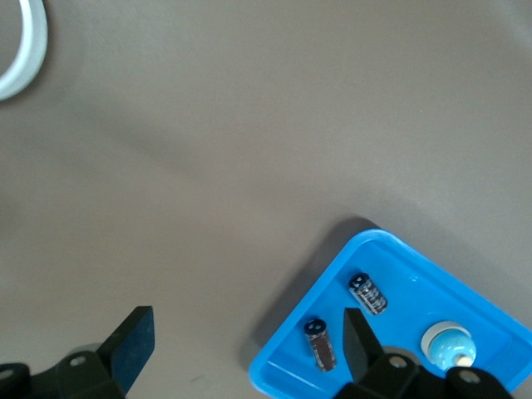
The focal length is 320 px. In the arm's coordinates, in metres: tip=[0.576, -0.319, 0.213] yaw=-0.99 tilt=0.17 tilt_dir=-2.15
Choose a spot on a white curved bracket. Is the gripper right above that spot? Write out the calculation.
White curved bracket: pixel (19, 75)
Spot straight below the gripper: (246, 210)
Offset right in the picture ≈ -0.214 m
Offset up in the picture ≈ 0.150 m
Picture right, in the arm's axes = (cos(yaw), sin(yaw)) = (cos(-0.99), sin(-0.99)) = (0.549, -0.836)
Picture up, in the arm's axes = (-sin(yaw), cos(yaw)) = (0.836, 0.549)
Move = offset right · picture right + offset up · picture up = -0.214 · (0.549, -0.836) + 0.150 · (0.836, 0.549) = (0.008, 0.261) m
Target = tip + move = (0.576, -0.319) + (0.008, 0.261) = (0.584, -0.058) m
Length of the move = √(0.008² + 0.261²) = 0.261 m
Lined up (within 0.02 m)? 0.261 ≥ 0.02, so no
